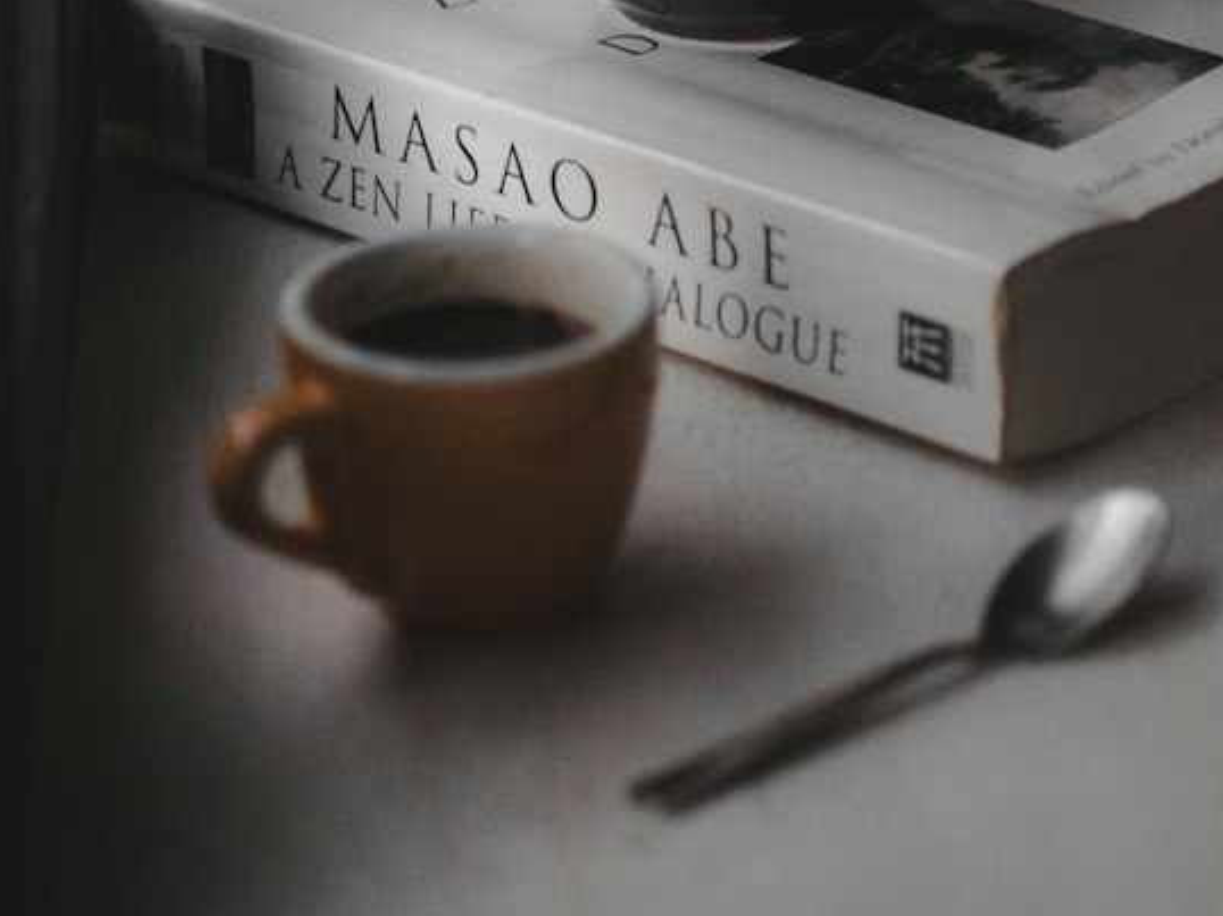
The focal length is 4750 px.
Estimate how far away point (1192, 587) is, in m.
0.757
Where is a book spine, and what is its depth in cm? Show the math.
Position in the image: (548, 173)
Endpoints: (105, 51), (999, 364)
Apparent size = √((999 − 105)² + (364 − 51)²) = 947 px
Actual size ≈ 16.4 cm
Depth = focal length × actual size ÷ apparent size = 4750 × 16.4 ÷ 947 = 82.3 cm
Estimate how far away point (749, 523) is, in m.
0.775
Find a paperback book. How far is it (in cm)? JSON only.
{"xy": [871, 146], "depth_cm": 81.3}
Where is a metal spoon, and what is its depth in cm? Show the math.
Position in the image: (1005, 630)
Endpoints: (644, 801), (1169, 521)
Apparent size = √((1169 − 644)² + (801 − 521)²) = 595 px
Actual size ≈ 9.3 cm
Depth = focal length × actual size ÷ apparent size = 4750 × 9.3 ÷ 595 = 74.2 cm
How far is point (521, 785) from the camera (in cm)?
71.5
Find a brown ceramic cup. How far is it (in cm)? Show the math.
Position in the image: (458, 421)
Endpoints: (255, 544), (655, 289)
Apparent size = √((655 − 255)² + (544 − 289)²) = 474 px
Actual size ≈ 7.3 cm
Depth = focal length × actual size ÷ apparent size = 4750 × 7.3 ÷ 474 = 73.2 cm
